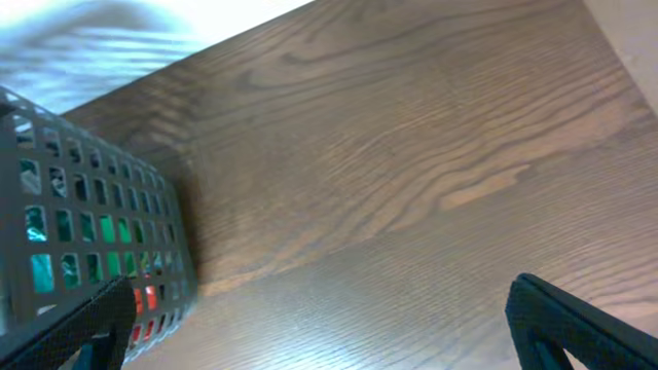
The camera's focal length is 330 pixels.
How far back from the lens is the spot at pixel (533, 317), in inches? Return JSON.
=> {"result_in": 3.2}
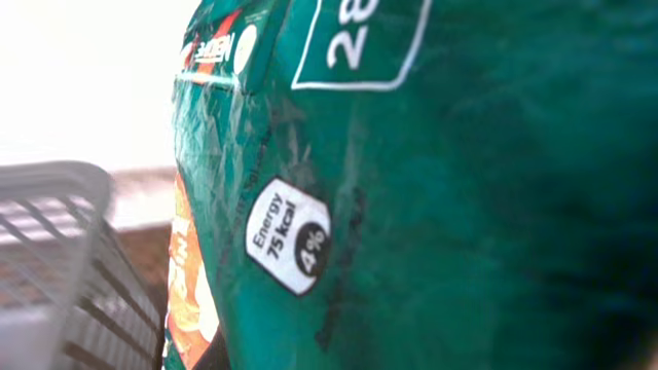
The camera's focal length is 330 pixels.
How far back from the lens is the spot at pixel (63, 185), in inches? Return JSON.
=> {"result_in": 13.0}
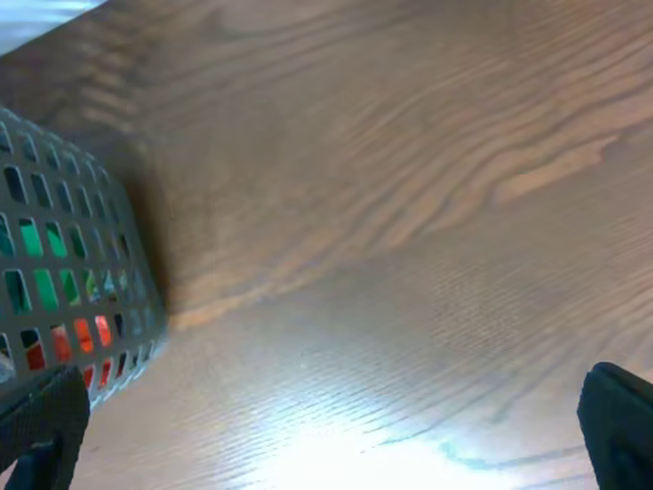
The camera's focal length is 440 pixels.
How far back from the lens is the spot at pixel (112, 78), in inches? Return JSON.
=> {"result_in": 18.3}
